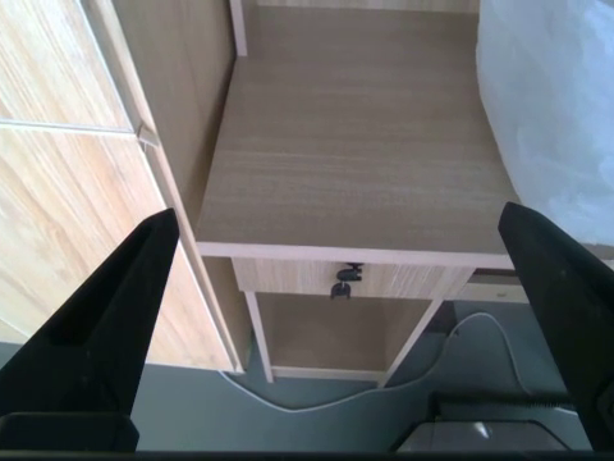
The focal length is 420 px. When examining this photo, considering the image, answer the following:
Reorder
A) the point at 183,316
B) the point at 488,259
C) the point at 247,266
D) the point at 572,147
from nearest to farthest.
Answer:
the point at 572,147 < the point at 488,259 < the point at 247,266 < the point at 183,316

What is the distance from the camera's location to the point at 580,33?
1.141 ft

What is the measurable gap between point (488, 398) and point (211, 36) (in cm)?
99.1

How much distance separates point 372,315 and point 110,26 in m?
0.87

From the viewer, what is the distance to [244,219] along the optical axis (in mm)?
458

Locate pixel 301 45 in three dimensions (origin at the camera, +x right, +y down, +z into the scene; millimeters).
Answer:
(-10, -277, 645)

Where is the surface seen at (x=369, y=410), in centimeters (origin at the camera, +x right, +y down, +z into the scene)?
(14.5, 42.9, 100.3)

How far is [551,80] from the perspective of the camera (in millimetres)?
382

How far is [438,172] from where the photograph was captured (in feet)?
1.67

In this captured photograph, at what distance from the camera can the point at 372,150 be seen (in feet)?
1.72

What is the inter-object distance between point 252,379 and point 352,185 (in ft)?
2.34

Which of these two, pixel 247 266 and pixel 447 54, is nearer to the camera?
pixel 247 266

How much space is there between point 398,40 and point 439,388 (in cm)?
79.9

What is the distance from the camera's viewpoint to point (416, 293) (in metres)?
0.56

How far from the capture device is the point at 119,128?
1.209ft

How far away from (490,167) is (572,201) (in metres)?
0.12

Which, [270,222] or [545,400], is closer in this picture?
[270,222]

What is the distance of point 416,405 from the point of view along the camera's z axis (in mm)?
1015

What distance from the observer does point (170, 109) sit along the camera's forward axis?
42.3 centimetres

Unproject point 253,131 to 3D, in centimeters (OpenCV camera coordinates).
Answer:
(-6.8, -12.3, 53.5)

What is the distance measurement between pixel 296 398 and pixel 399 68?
2.516 feet

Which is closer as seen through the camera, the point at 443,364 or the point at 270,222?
the point at 270,222

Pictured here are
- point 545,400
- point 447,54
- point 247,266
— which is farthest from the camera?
point 545,400
